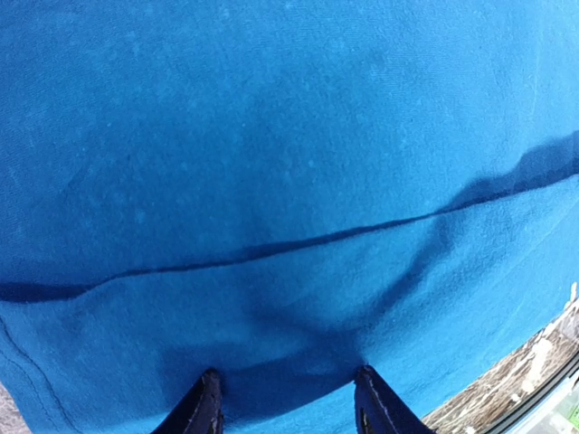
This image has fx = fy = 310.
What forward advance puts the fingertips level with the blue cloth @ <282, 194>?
0.8 inches
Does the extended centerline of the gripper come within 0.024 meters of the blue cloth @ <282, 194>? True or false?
false
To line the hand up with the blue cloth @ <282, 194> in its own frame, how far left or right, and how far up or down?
left 0.1 inches; up 2.3 inches
